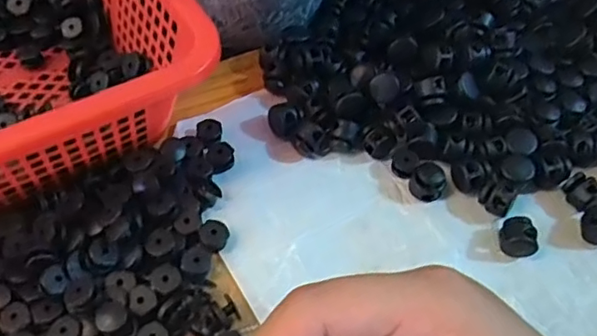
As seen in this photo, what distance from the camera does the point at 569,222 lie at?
0.29m

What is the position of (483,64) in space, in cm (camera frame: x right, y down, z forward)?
(9.7, -5.4, 31.3)

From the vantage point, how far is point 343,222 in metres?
0.29

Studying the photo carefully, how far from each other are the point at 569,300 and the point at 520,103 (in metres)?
0.11

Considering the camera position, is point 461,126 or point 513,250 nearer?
point 513,250

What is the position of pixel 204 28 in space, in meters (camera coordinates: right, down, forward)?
(-0.042, -0.062, 0.259)

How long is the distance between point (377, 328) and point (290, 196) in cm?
13.3

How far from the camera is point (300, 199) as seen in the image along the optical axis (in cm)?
29.7

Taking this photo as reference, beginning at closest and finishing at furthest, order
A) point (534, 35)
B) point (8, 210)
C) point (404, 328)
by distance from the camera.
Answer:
point (404, 328)
point (8, 210)
point (534, 35)

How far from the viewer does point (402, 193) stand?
0.987ft

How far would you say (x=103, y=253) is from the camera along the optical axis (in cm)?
25.4

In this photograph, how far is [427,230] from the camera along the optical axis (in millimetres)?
291

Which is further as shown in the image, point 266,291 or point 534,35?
point 534,35

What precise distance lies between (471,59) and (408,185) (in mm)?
78

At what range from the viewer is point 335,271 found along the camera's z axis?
277 millimetres

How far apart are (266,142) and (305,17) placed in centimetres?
8.9

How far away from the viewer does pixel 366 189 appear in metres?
0.30

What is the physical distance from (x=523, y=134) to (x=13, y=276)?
254 mm

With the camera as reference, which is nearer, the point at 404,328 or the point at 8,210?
the point at 404,328

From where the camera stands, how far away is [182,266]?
10.33 inches

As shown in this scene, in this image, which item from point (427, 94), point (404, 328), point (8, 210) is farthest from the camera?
point (427, 94)

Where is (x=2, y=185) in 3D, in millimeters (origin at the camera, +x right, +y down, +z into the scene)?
(-133, 8, 263)
